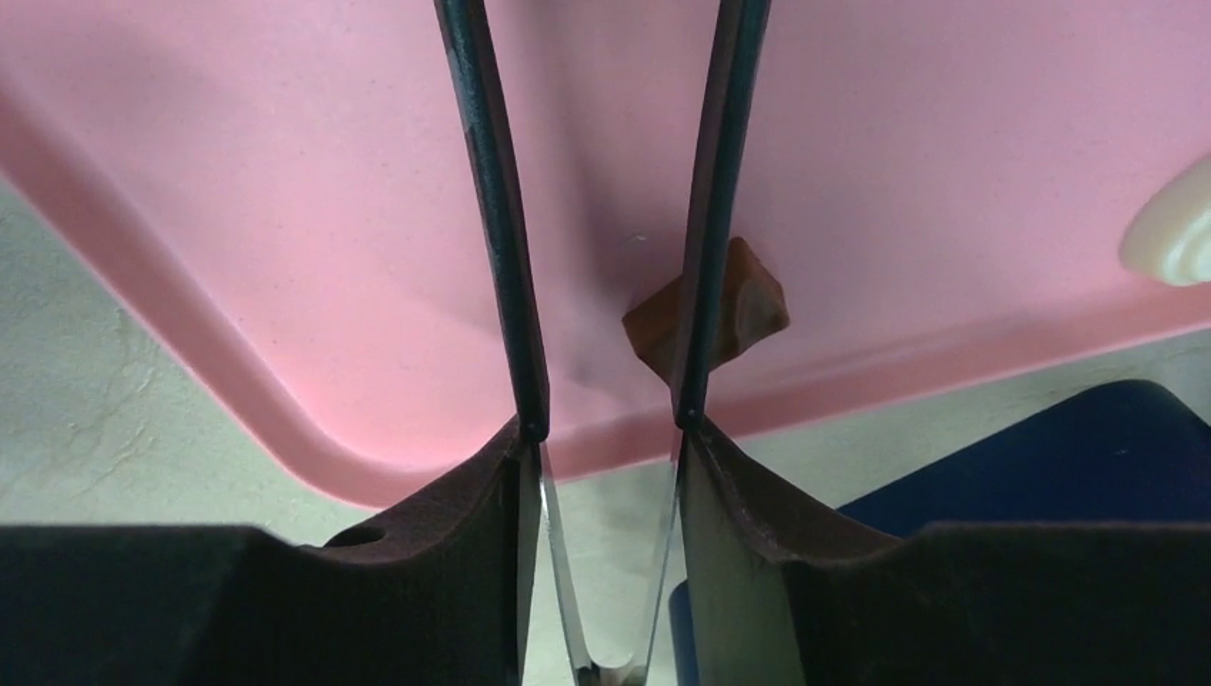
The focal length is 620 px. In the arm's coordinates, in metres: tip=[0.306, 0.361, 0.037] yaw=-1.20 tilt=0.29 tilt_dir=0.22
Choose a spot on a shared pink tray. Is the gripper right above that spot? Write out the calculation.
Shared pink tray: pixel (233, 150)
Where the gripper would land: (607, 368)
Error right in the picture ≈ -0.076 m
Error up in the picture ≈ 0.061 m
Picture right, in the arm's axes = (cos(yaw), sin(yaw)) = (cos(-1.20), sin(-1.20)) = (0.362, -0.932)
Picture up, in the arm's axes = (-sin(yaw), cos(yaw)) = (0.932, 0.362)
Move = error right · picture right + error up · picture up = -0.076 · (0.362, -0.932) + 0.061 · (0.932, 0.362) = (0.029, 0.093) m
Goal = tip + move = (0.306, 0.361) + (0.029, 0.093) = (0.335, 0.454) m
Distance to move = √(0.029² + 0.093²) = 0.097 m
Lined up (within 0.02 m)? 0.097 ≥ 0.02, so no
